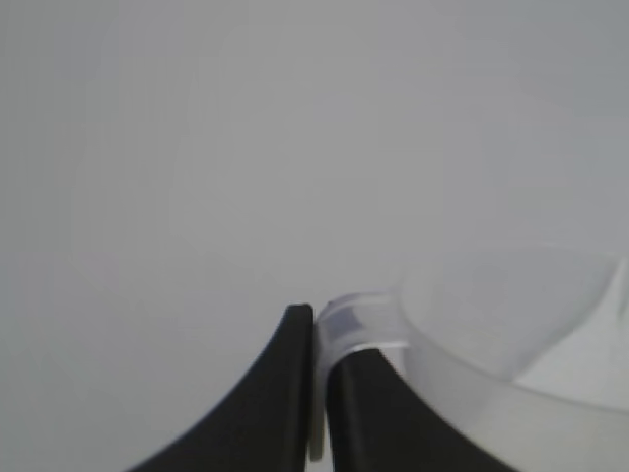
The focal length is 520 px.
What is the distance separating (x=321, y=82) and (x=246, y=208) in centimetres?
11.6

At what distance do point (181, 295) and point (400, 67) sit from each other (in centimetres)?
25.2

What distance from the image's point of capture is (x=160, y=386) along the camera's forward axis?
1.325 ft

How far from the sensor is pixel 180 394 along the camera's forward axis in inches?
15.96

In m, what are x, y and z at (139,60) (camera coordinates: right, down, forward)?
(-0.130, -0.130, 0.388)

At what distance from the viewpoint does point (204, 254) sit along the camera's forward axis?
41.1cm

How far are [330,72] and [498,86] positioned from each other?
5.65 inches

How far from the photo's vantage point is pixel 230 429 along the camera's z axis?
2.84 inches

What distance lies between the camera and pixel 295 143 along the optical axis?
41.4 cm

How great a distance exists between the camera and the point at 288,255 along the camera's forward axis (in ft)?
1.39

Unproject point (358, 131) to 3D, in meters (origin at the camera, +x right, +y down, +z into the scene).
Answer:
(0.036, -0.085, 0.422)

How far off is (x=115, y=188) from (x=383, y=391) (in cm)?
35.6

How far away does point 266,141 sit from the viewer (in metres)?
0.41

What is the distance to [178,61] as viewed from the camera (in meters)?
0.39

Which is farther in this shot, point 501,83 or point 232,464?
point 501,83

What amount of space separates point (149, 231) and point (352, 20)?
229 millimetres

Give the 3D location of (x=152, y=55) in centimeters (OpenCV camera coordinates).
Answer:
(-12.0, -13.4, 38.9)

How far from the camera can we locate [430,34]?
1.383 ft

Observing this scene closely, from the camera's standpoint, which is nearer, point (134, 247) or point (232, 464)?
point (232, 464)

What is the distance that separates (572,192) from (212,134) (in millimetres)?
313

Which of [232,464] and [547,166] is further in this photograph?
[547,166]
